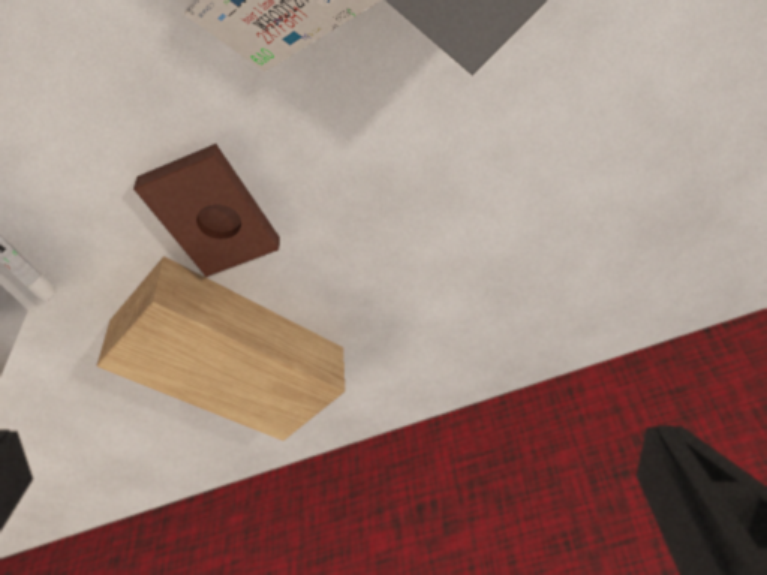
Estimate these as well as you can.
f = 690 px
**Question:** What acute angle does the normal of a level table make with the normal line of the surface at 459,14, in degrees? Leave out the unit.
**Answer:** 0

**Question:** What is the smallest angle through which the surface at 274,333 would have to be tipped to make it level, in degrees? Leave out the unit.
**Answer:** 90

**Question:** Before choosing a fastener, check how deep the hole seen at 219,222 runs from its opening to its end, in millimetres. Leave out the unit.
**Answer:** 6

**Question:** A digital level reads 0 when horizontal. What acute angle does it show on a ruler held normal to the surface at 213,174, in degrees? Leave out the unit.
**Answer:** 89

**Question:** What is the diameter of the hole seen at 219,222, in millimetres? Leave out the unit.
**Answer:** 23

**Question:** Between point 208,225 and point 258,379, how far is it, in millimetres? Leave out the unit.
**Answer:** 97

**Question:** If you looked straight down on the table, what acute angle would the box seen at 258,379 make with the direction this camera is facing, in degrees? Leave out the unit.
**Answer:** 44

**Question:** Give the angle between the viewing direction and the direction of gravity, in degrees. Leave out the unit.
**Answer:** 44

